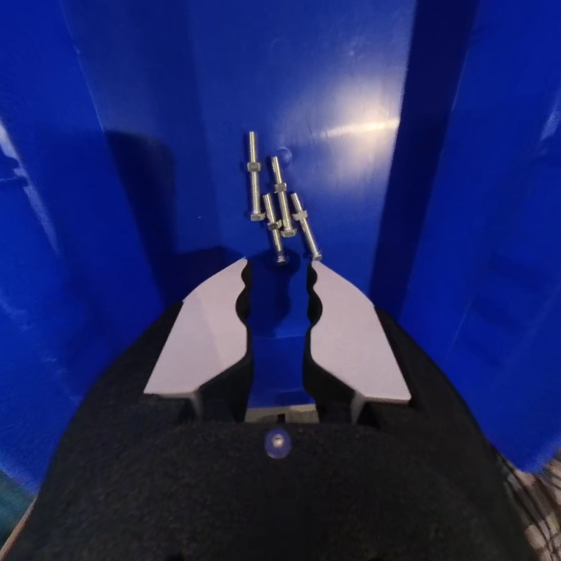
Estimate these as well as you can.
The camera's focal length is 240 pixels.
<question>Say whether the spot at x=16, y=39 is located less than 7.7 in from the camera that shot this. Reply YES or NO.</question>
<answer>YES</answer>
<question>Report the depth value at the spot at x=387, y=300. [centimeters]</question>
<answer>17.9 cm, roughly.</answer>
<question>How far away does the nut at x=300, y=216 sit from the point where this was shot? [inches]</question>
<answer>Looks like 5.3 in.</answer>
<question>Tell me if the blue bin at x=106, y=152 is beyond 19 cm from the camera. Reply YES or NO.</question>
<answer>NO</answer>
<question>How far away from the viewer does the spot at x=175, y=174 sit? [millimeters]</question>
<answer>The spot at x=175, y=174 sits about 130 mm away.</answer>
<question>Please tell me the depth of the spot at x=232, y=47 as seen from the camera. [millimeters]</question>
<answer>It's about 108 mm away.</answer>
